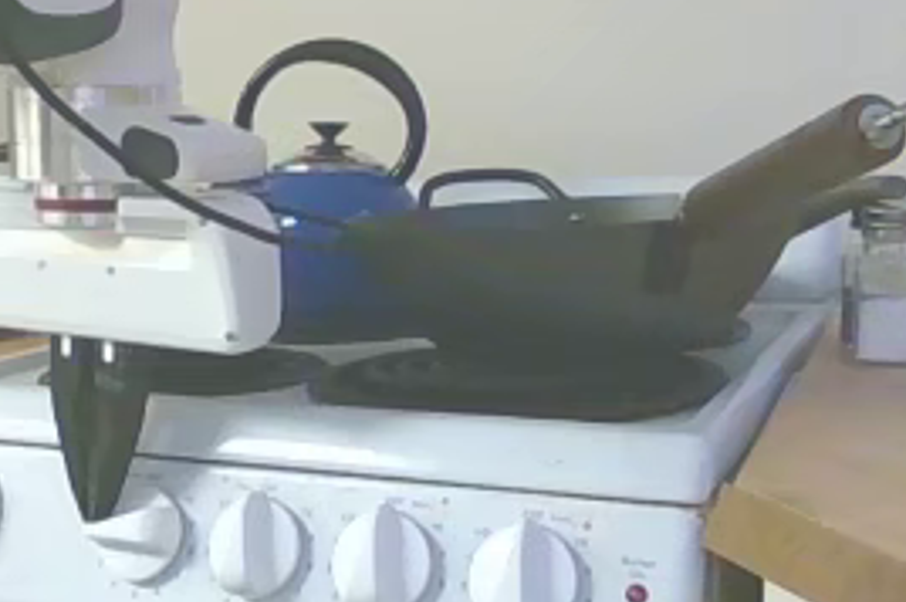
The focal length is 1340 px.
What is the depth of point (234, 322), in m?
0.618
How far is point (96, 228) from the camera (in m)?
0.661
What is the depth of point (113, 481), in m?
0.687
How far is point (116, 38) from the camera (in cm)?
62.8
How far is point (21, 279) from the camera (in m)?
0.687
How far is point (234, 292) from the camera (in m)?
0.615
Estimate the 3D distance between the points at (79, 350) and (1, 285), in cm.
5.6
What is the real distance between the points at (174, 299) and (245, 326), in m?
0.039
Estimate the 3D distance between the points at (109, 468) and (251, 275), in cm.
13.5
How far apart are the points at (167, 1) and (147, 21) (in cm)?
1.7
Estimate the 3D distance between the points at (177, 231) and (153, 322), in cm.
4.7
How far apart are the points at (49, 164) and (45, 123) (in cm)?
1.9
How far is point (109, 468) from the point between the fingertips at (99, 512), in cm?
3.1
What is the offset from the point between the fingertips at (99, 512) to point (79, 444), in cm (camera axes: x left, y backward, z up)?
0.9, 1.1, 3.7
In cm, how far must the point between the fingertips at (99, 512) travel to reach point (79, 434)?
4.4
